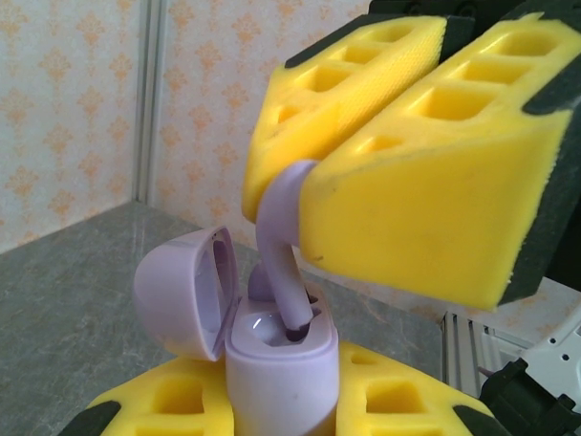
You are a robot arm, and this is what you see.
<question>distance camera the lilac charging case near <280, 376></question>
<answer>Approximately 0.057 m.</answer>
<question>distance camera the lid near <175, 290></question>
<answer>Approximately 0.061 m.</answer>
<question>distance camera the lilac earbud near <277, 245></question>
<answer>Approximately 0.066 m.</answer>
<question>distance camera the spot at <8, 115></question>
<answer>Approximately 0.555 m.</answer>
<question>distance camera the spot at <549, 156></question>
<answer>Approximately 0.050 m.</answer>
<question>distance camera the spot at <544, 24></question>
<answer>Approximately 0.073 m.</answer>
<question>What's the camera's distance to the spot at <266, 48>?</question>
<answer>Somewhere near 0.694 m.</answer>
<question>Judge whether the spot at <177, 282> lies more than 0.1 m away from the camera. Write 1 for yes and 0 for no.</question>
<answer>0</answer>
